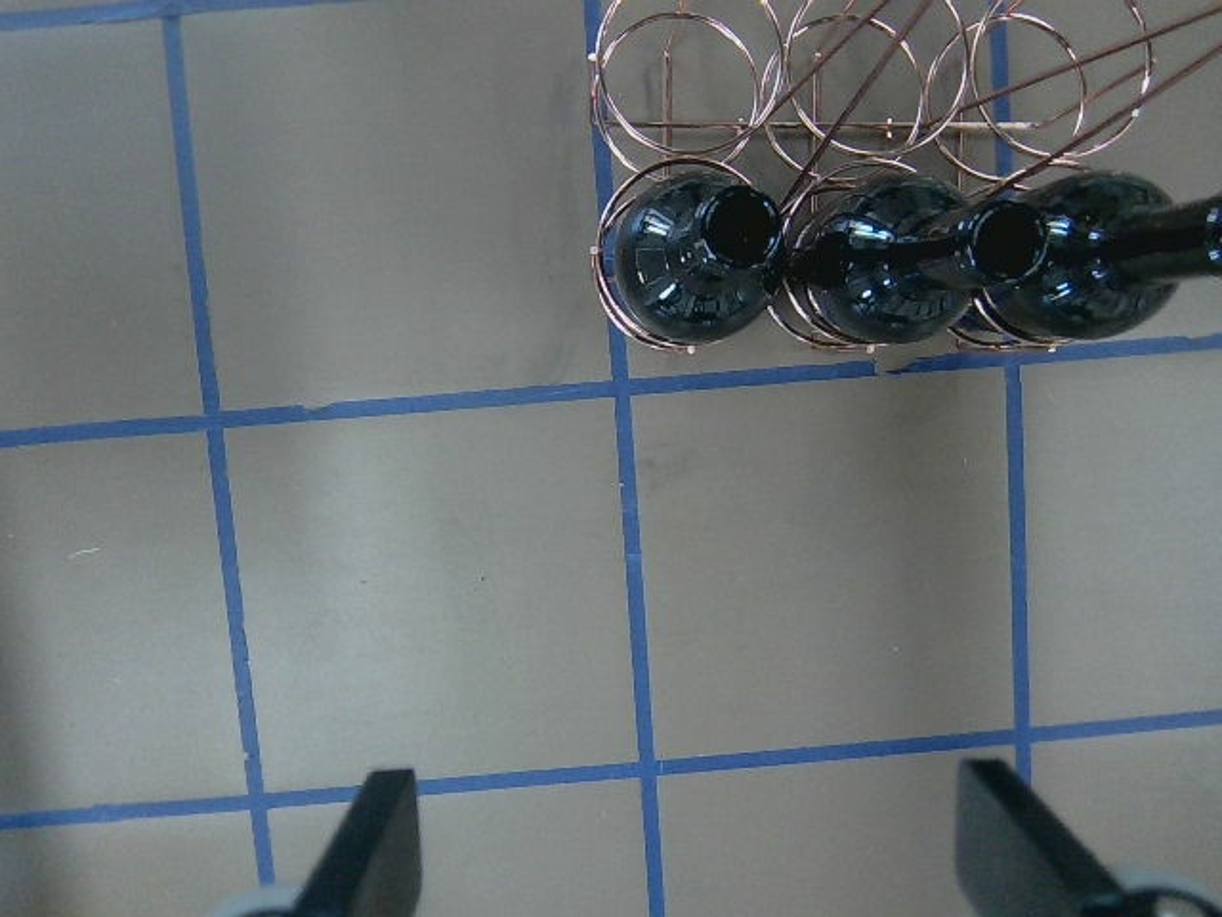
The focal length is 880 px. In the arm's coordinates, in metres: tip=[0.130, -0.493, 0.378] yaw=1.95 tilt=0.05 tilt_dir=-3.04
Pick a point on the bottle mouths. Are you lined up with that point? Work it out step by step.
Bottle mouths: pixel (736, 228)
Where the gripper would land: (628, 529)
Offset right in the picture ≈ 0.037 m
Offset up in the picture ≈ 0.137 m
Picture right, in the arm's axes = (cos(yaw), sin(yaw)) = (cos(1.95), sin(1.95)) = (-0.370, 0.929)
Picture up, in the arm's axes = (-sin(yaw), cos(yaw)) = (-0.929, -0.370)
Move = offset right × picture right + offset up × picture up = 0.037 × (-0.370, 0.929) + 0.137 × (-0.929, -0.370) = (-0.141, -0.016) m
Target = tip + move = (0.130, -0.493) + (-0.141, -0.016) = (-0.011, -0.509) m
Distance to move = √((-0.141)² + (-0.016)²) = 0.142 m
Lined up (within 0.02 m)? 0.142 ≥ 0.02, so no
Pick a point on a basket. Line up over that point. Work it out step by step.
Basket: pixel (669, 79)
Where the gripper would land: (628, 529)
Offset right in the picture ≈ 0.027 m
Offset up in the picture ≈ 0.263 m
Picture right, in the arm's axes = (cos(yaw), sin(yaw)) = (cos(1.95), sin(1.95)) = (-0.370, 0.929)
Picture up, in the arm's axes = (-sin(yaw), cos(yaw)) = (-0.929, -0.370)
Move = offset right × picture right + offset up × picture up = 0.027 × (-0.370, 0.929) + 0.263 × (-0.929, -0.370) = (-0.254, -0.072) m
Target = tip + move = (0.130, -0.493) + (-0.254, -0.072) = (-0.124, -0.565) m
Distance to move = √((-0.254)² + (-0.072)²) = 0.264 m
Already lined up (within 0.02 m)? 0.264 ≥ 0.02, so no
